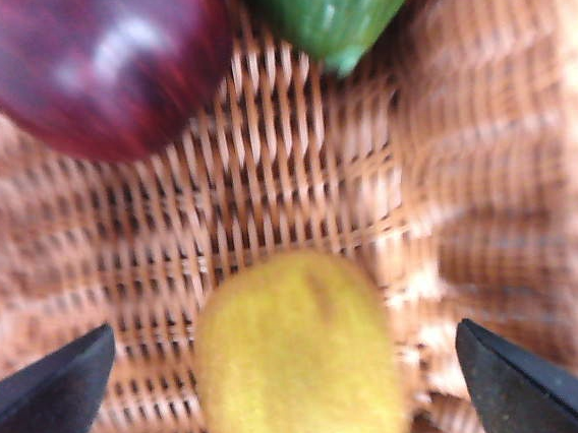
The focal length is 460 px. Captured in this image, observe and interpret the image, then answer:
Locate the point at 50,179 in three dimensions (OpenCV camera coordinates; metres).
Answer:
(-0.079, -0.012, 0.154)

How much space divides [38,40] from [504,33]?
9.8cm

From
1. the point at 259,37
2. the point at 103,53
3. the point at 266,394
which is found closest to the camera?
the point at 103,53

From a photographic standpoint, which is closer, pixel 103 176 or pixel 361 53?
pixel 361 53

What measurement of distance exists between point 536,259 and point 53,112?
0.114m

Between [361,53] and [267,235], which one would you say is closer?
[361,53]

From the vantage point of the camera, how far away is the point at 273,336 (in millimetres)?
116

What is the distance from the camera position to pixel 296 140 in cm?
15.5

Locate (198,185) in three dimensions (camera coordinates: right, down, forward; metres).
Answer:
(-0.030, -0.010, 0.156)

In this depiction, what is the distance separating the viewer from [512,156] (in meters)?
0.108

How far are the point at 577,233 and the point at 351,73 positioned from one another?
82 millimetres

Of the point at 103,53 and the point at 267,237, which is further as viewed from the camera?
the point at 267,237

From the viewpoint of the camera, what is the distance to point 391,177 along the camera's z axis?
156 mm

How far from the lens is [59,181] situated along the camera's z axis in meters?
0.154

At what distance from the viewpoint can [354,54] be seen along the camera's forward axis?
0.389ft

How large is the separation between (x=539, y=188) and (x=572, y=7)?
0.121 feet

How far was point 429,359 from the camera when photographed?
0.158 meters

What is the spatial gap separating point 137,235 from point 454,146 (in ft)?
0.343

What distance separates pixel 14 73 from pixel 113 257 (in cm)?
7.6

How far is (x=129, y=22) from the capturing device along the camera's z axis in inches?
3.72

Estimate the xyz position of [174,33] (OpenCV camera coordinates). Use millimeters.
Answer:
(-24, -39, 99)

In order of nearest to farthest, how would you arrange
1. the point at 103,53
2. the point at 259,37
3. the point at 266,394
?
the point at 103,53 → the point at 266,394 → the point at 259,37

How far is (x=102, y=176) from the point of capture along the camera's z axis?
0.507 ft
